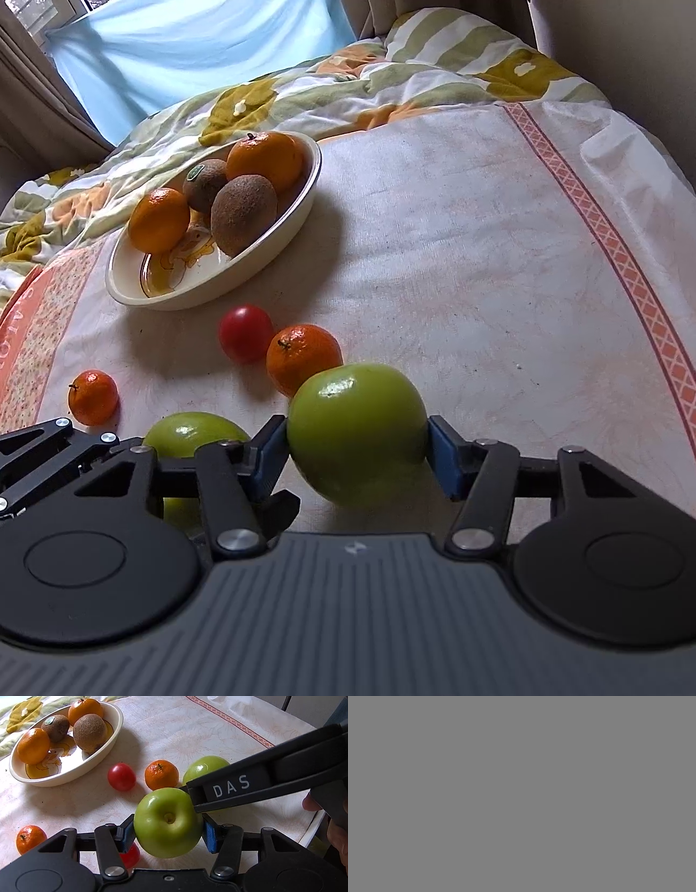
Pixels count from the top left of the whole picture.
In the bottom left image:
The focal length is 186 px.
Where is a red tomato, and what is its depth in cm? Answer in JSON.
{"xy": [121, 776], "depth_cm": 19.9}
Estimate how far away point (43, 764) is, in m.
0.239
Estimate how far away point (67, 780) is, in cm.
20.5
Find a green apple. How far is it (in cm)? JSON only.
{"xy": [168, 822], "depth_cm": 12.0}
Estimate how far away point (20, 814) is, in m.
0.187
